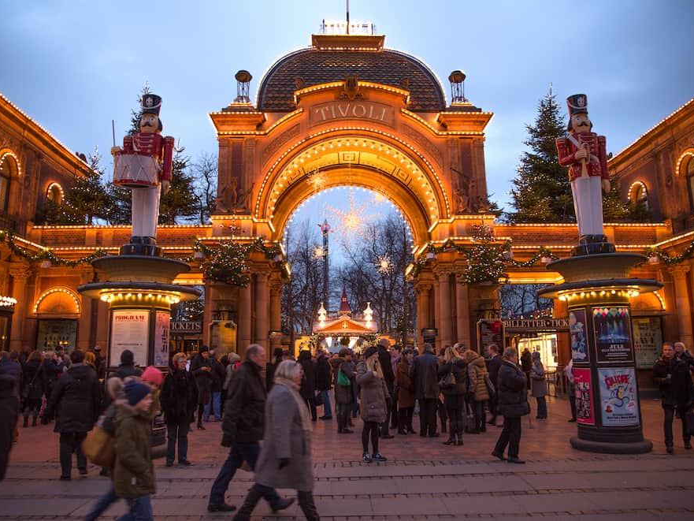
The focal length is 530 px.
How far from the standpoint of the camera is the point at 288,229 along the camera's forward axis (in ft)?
168

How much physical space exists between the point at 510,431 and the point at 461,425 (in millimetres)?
1837

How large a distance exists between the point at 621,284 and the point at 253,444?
6935 millimetres

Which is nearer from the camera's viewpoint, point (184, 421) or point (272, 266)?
point (184, 421)

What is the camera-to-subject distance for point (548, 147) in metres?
31.9

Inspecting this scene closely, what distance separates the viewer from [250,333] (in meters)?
22.2

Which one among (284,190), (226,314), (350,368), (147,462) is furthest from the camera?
(284,190)

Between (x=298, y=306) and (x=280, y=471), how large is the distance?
47.9 meters

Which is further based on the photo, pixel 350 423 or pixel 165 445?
pixel 350 423

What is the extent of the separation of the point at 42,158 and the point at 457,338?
20374 millimetres

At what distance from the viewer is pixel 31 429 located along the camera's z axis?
12.5 metres

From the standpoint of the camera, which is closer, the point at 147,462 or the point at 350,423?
the point at 147,462

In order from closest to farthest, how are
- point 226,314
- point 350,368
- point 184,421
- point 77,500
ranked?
point 77,500 < point 184,421 < point 350,368 < point 226,314

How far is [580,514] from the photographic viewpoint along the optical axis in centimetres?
580

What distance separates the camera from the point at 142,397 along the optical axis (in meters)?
4.44

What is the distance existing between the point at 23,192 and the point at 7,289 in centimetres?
420

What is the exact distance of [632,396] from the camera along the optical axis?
9233 mm

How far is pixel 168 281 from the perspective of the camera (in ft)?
32.4

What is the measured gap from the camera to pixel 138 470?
4.31m

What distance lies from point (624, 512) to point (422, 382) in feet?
16.8

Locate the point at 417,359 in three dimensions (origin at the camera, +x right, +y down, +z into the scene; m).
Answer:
(1.45, 2.04, 10.89)

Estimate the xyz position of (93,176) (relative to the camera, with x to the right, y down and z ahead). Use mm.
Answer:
(-14155, -4705, 29330)

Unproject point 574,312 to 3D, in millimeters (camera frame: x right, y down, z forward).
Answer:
(4256, 971, 9943)
